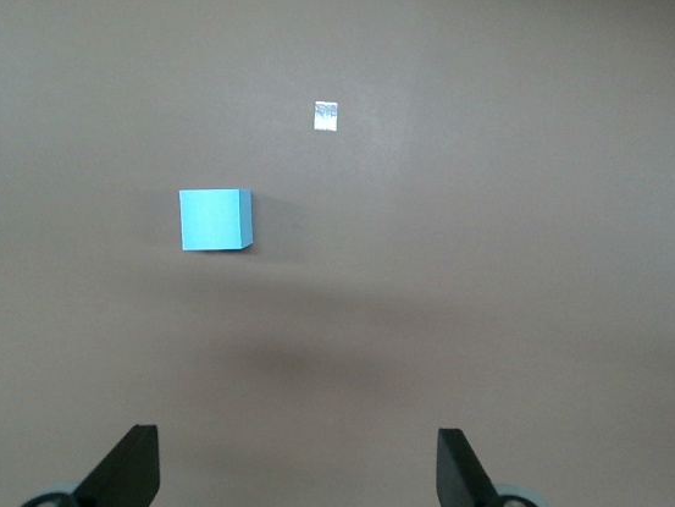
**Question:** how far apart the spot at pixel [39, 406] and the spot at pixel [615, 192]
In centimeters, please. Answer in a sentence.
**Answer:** The estimated distance from the spot at pixel [615, 192] to the spot at pixel [39, 406] is 71.6 centimeters.

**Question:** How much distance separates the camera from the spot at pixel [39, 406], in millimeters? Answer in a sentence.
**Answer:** From the viewpoint of this photo, the spot at pixel [39, 406] is 559 millimeters away.

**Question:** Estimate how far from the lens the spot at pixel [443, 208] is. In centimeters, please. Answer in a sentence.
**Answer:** The estimated depth of the spot at pixel [443, 208] from the camera is 52.8 centimeters.

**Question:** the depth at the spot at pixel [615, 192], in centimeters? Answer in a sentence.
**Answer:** From the lens, the spot at pixel [615, 192] is about 52.7 centimeters away.

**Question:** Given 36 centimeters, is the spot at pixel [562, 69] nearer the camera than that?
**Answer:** no

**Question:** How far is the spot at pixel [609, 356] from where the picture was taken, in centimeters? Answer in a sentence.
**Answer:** From where the picture was taken, the spot at pixel [609, 356] is about 55.4 centimeters away.

